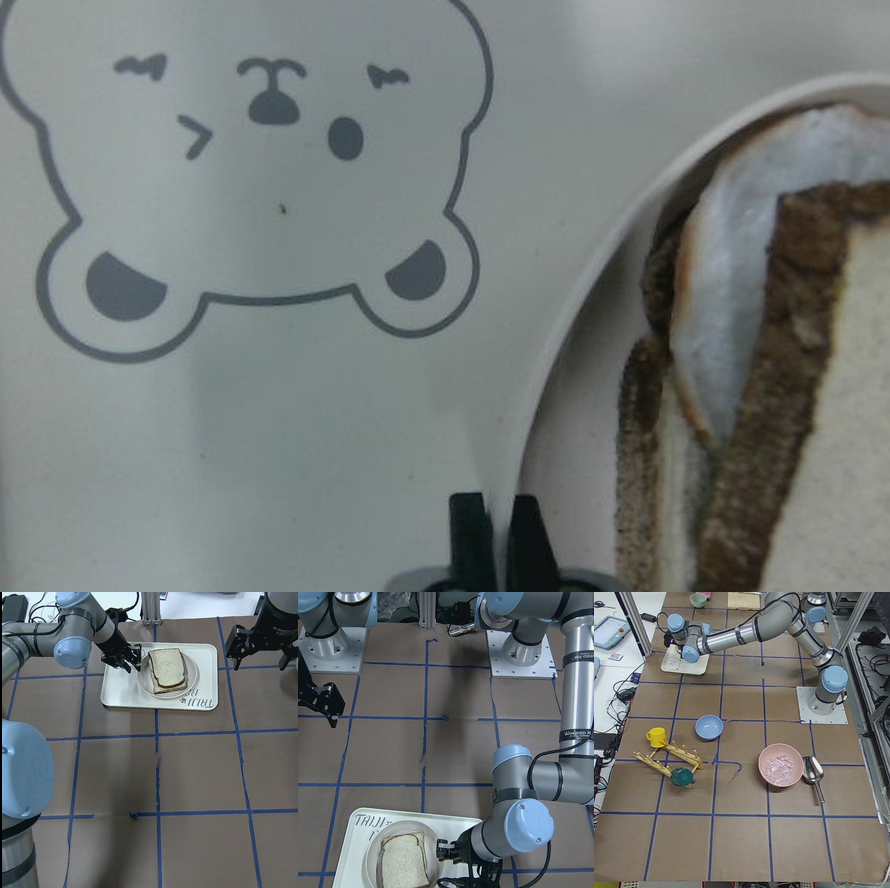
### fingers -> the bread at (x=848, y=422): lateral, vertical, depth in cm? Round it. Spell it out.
Eight centimetres right, three centimetres up, zero centimetres back

